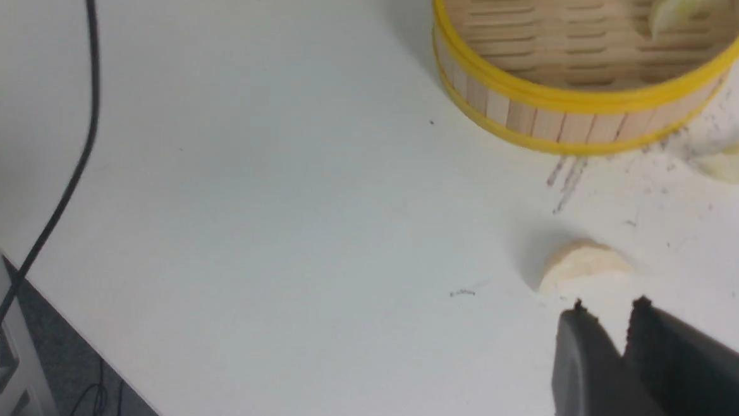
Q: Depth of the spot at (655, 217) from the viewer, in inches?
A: 14.9 inches.
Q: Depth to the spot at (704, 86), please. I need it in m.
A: 0.357 metres.
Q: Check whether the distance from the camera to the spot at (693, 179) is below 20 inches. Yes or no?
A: Yes.
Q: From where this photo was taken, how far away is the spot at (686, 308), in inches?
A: 13.7 inches.
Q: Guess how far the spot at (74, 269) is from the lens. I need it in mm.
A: 441 millimetres.
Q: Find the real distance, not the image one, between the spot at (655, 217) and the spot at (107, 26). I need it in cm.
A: 51.4 centimetres.
